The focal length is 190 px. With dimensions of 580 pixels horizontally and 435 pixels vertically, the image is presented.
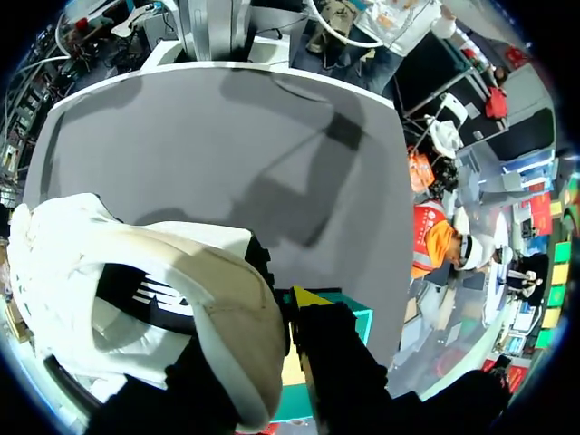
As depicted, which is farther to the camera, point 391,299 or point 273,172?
point 391,299

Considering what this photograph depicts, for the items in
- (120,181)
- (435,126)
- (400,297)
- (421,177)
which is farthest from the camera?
(421,177)

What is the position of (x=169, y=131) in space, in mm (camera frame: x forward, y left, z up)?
(391, 292, 217)

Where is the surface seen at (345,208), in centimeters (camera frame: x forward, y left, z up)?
(46.7, -15.4, 2.1)

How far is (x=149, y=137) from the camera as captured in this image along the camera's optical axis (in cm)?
37.8

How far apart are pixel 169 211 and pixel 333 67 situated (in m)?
1.935

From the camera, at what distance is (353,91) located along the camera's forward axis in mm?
530

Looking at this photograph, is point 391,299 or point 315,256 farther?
point 391,299

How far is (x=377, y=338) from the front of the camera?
0.454 metres

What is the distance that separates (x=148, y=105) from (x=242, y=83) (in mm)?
289

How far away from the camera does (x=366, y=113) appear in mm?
528

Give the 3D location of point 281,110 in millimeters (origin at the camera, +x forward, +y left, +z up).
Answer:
(459, 8, 287)

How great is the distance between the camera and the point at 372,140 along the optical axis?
1.694 ft

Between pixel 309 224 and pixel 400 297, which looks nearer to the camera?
pixel 309 224

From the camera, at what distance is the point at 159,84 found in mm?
392

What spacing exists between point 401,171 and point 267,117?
1.470 feet

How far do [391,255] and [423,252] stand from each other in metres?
0.603

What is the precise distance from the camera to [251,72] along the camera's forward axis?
1.498 feet

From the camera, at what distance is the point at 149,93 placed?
15.09 inches

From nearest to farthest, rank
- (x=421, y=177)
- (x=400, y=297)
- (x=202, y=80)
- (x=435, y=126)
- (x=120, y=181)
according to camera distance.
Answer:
(x=120, y=181) → (x=202, y=80) → (x=400, y=297) → (x=435, y=126) → (x=421, y=177)

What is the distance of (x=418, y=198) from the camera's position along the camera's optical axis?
1.457 meters

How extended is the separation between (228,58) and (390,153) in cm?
85.0

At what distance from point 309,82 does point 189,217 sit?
0.526m
